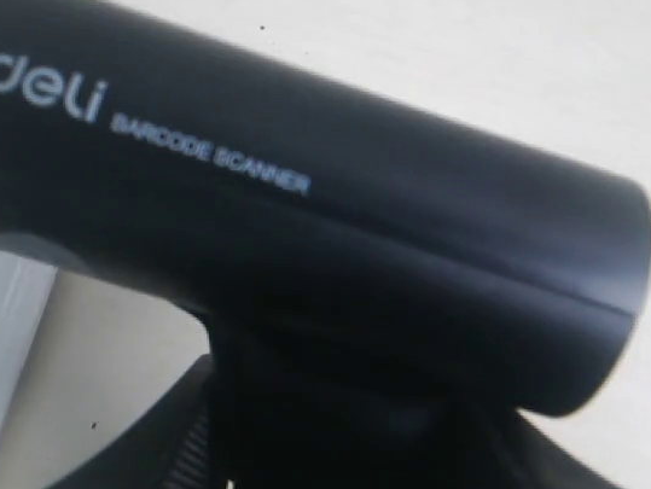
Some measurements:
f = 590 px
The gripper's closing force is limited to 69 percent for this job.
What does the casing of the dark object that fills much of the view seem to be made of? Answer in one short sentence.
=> It seems to be made of smooth plastic.
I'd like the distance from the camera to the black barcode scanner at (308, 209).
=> 8.1 cm.
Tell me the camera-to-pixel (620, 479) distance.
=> 17.2 cm.
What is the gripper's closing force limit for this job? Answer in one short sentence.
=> The closing force limit is 69 percent.
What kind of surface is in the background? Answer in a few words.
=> A plain, pale surface
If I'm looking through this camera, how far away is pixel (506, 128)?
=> 19.4 cm.
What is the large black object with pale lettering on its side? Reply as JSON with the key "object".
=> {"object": "barcode scanner"}
